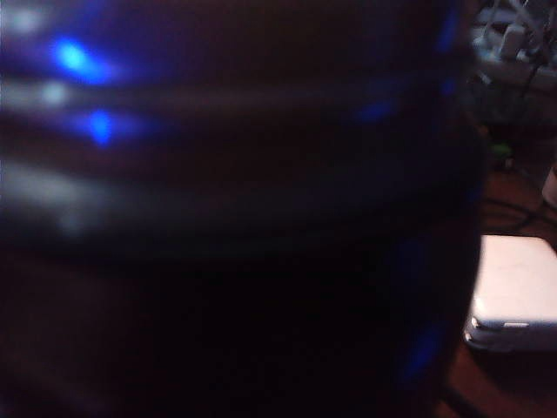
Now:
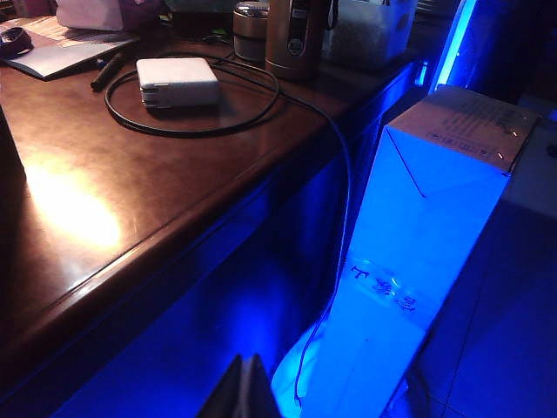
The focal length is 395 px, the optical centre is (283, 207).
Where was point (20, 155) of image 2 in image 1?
out of view
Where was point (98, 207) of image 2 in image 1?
out of view
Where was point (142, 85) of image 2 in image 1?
[479, 318]
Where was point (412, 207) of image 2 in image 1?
out of view
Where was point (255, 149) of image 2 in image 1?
out of view
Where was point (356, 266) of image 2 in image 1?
out of view
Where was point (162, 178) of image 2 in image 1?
out of view
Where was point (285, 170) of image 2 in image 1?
out of view
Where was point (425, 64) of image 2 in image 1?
out of view
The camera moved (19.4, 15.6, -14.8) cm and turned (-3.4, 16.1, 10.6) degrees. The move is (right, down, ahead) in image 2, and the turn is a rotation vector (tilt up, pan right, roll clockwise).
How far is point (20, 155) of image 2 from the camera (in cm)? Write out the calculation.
Match in image 1: out of view, so can't triangulate
Estimated depth ≈ 32.7 cm
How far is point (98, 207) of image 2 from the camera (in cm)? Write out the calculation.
Match in image 1: out of view, so can't triangulate
Estimated depth ≈ 28.5 cm
